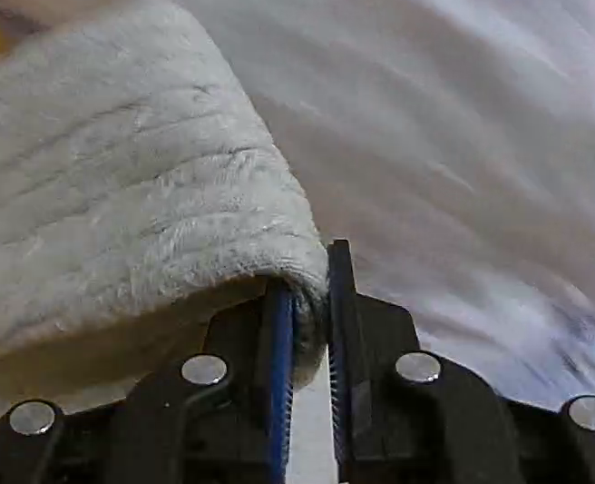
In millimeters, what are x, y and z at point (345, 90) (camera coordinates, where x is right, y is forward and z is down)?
(22, 248, -69)

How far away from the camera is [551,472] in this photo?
0.232 feet

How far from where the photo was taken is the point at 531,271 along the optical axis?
0.370 meters

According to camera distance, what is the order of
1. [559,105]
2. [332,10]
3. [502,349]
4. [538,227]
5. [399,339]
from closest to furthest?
[399,339] < [332,10] < [559,105] < [538,227] < [502,349]

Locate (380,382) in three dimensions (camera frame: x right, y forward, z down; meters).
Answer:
(0.013, 0.085, 0.022)

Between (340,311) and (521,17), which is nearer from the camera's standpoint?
(340,311)

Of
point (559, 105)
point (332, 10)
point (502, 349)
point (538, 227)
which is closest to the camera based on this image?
point (332, 10)

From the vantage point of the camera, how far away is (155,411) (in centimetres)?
7.7

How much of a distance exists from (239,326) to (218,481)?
0.106 feet

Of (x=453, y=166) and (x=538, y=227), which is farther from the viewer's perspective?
(x=538, y=227)

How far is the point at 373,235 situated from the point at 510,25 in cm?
13.9

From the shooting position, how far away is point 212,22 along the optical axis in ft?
0.756

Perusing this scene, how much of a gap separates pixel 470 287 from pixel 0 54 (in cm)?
32.2

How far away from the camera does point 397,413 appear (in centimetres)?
8.0

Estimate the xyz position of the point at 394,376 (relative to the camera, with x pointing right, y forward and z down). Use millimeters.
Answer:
(14, 83, 21)

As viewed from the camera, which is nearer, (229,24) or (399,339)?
(399,339)

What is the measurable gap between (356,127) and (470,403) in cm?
20.0

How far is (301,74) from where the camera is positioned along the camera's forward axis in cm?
24.4

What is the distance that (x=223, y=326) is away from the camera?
10.0 centimetres

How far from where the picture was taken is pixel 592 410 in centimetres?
7.1

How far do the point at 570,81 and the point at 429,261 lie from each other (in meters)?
0.143

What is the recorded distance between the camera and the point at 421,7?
22.3cm
